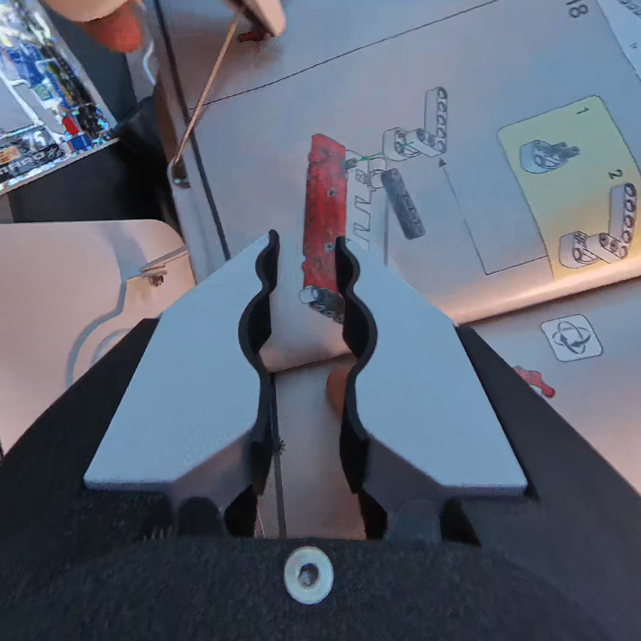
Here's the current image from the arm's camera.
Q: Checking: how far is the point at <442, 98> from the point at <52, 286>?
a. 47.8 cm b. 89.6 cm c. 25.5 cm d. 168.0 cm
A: c.
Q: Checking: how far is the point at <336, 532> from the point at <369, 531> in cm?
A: 1.3 cm
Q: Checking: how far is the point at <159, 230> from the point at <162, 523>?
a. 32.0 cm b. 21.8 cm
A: a.
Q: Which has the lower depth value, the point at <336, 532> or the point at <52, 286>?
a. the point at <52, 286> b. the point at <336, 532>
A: b.
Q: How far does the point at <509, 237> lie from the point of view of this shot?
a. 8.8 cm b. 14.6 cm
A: b.
